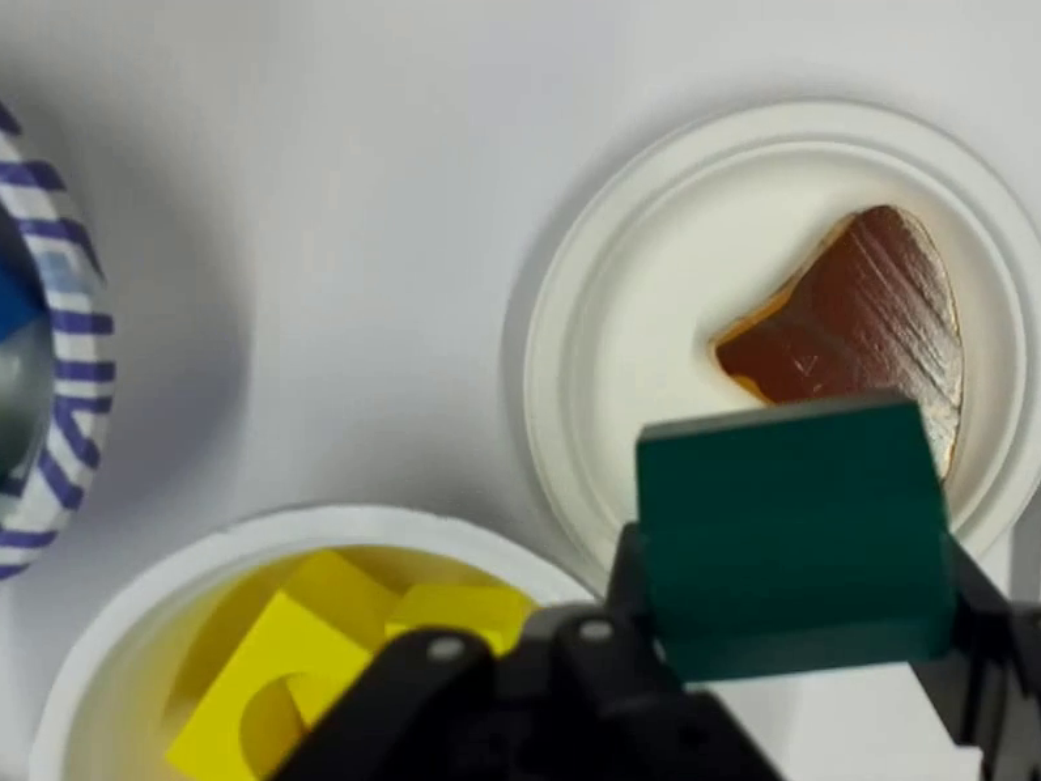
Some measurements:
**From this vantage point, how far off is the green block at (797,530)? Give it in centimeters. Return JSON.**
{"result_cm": 13.7}

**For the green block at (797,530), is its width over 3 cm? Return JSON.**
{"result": true}

